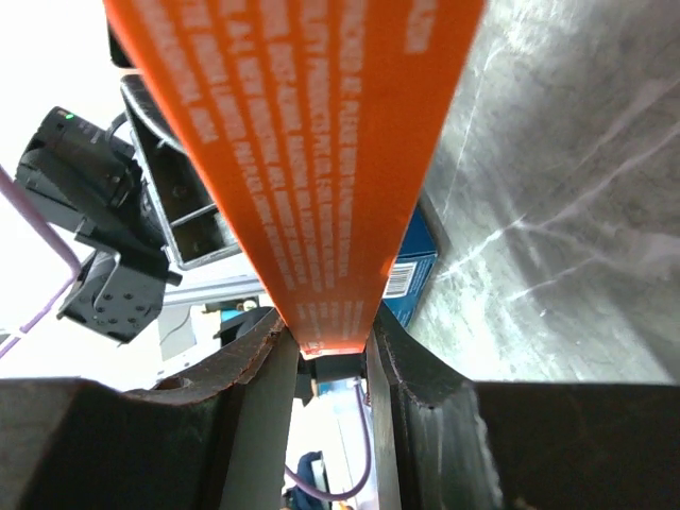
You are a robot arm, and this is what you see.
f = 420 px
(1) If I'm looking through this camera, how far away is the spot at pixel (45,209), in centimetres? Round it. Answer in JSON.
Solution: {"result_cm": 27}
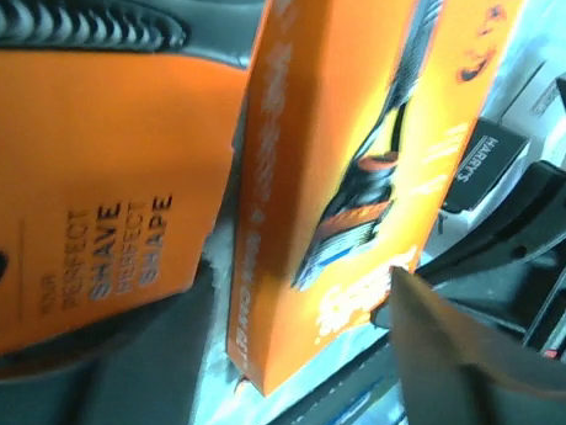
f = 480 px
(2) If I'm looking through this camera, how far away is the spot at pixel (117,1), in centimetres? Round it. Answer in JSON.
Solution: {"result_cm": 6}
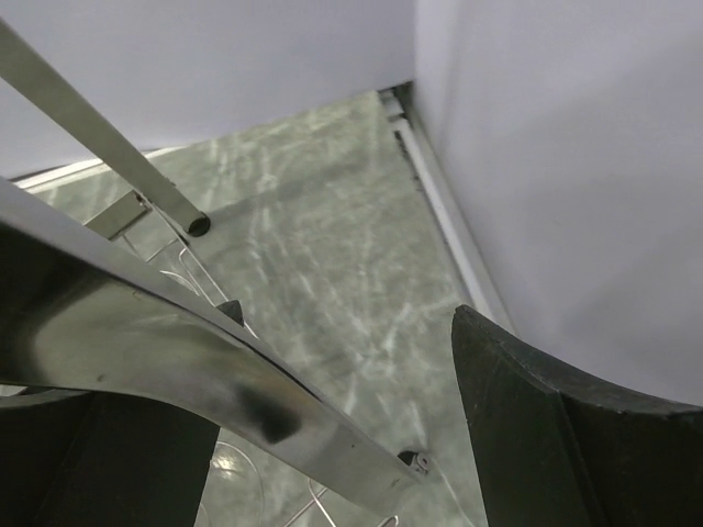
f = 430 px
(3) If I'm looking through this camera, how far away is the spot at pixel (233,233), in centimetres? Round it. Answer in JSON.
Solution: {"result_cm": 38}
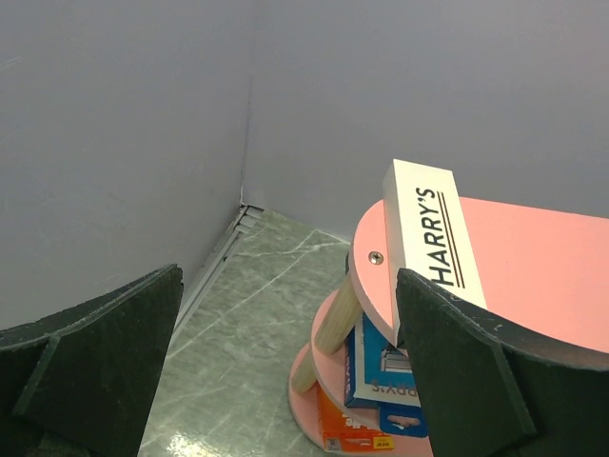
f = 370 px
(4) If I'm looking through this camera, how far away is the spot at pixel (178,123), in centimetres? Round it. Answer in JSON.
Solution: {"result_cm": 44}
